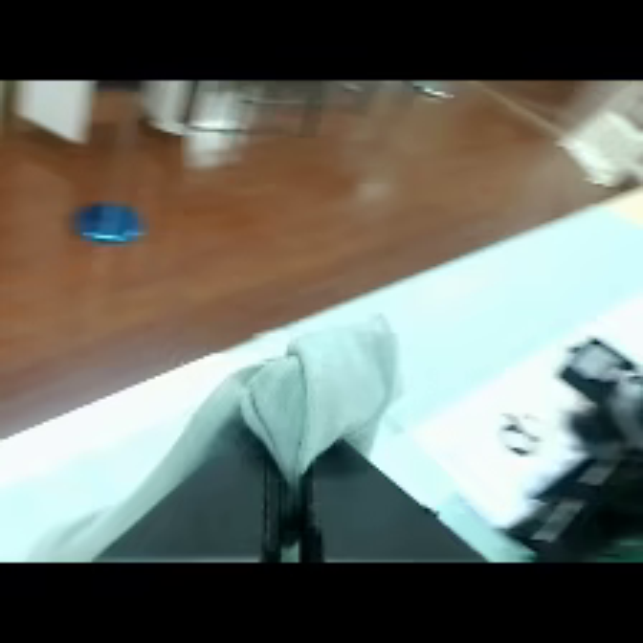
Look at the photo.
From where this photo was taken, how far away is point <498, 282>, in centimeters?
137
From where this photo was taken, how far away is point <27, 541>, in centimeters?
71
From where this photo was taken, how far away is point <386, 440>, in centimeters?
97
